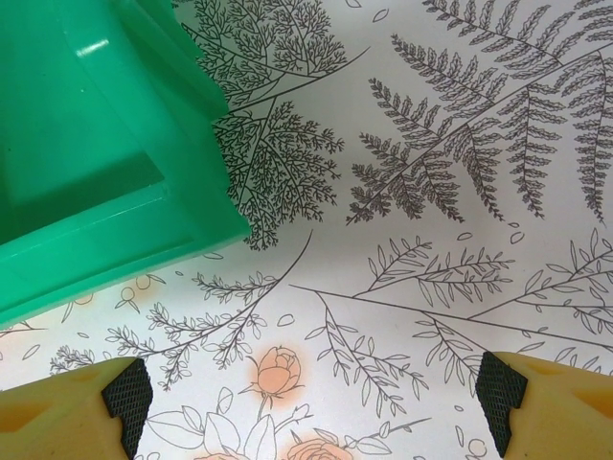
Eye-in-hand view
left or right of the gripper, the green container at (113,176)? left
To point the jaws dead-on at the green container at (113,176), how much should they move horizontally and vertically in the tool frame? left 0.084 meters, up 0.025 meters
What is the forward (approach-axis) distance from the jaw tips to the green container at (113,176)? 0.085 meters
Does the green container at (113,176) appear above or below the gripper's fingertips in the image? above
